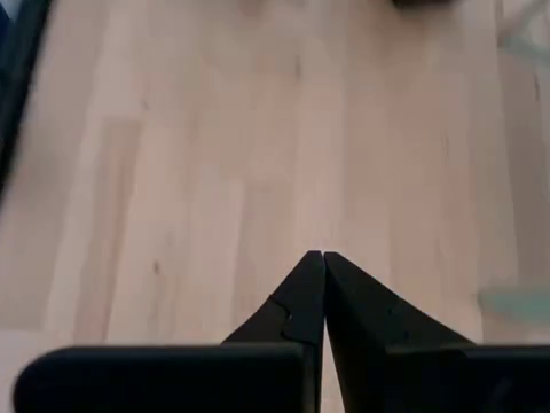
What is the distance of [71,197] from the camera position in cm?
31.1

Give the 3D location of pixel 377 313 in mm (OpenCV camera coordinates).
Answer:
(19, 20, 67)

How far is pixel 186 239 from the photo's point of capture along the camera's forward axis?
318mm

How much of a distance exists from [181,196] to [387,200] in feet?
0.631

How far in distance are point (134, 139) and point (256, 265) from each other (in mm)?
153

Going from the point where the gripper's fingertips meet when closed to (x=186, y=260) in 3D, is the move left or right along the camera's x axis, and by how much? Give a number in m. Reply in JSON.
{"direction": "left", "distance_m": 0.089}

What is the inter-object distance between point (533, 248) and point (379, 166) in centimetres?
18.3

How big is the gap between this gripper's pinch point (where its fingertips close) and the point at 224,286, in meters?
0.218

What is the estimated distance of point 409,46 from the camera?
1.338ft

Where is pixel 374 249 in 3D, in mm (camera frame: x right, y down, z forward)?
(92, 40, 343)

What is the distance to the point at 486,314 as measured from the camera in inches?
13.58

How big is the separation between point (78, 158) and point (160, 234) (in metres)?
0.095

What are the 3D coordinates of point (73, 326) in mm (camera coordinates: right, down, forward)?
(-152, 91, 289)

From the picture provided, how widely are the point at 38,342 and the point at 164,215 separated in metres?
0.130

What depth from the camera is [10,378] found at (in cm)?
27.5

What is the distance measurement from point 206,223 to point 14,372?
0.570ft

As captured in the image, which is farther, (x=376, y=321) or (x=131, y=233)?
(x=131, y=233)

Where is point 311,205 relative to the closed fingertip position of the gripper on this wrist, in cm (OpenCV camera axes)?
(1.8, -1.9, 23.4)

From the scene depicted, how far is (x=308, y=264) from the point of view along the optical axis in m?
0.094

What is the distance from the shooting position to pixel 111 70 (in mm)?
344

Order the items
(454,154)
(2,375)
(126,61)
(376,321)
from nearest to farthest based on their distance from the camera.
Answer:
(376,321)
(2,375)
(126,61)
(454,154)

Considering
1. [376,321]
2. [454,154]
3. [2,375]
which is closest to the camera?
[376,321]

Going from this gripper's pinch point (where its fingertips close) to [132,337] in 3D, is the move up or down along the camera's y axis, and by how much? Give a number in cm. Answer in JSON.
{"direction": "down", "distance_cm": 8.3}

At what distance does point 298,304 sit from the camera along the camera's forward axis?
0.071 meters

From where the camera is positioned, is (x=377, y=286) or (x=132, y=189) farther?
(x=132, y=189)

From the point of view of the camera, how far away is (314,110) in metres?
0.368

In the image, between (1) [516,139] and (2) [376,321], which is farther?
(1) [516,139]
